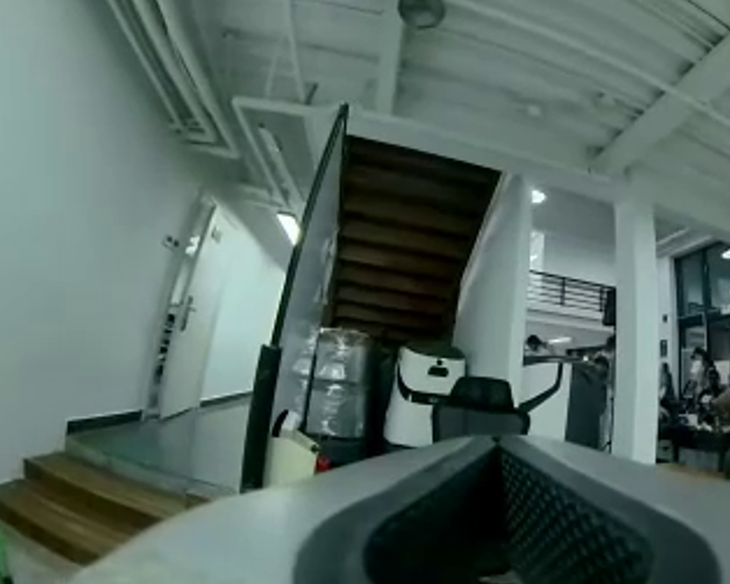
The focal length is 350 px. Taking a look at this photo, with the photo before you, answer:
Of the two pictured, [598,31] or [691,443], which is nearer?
[598,31]

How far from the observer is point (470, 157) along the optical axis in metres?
2.231

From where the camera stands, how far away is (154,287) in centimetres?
289.5

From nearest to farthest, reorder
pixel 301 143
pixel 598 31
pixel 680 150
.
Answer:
pixel 598 31, pixel 680 150, pixel 301 143

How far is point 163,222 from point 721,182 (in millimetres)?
4598

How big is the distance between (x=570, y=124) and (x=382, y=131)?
1.291m

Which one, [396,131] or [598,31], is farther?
[396,131]

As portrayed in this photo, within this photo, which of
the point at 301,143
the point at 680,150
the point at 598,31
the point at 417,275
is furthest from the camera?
the point at 417,275

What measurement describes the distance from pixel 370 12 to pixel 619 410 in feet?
9.456

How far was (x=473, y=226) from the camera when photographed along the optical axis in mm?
2930

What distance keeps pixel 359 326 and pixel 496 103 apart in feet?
8.250

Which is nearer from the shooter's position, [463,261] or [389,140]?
[389,140]

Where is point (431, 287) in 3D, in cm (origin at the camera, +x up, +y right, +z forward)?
(4.0, 64.4, 344.7)

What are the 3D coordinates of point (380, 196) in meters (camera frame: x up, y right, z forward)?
(0.807, 0.108, 2.961)

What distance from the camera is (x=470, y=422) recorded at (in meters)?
1.692

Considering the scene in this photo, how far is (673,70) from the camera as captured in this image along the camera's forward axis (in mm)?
1193

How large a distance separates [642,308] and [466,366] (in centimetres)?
151.9

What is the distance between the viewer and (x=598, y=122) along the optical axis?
70.13 inches

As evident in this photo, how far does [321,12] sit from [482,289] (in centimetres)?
230.8

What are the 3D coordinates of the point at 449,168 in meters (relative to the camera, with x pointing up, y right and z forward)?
(0.952, 0.620, 2.543)

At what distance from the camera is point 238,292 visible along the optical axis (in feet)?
14.562

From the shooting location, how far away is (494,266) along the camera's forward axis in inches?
102.92

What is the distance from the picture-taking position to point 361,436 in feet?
8.924
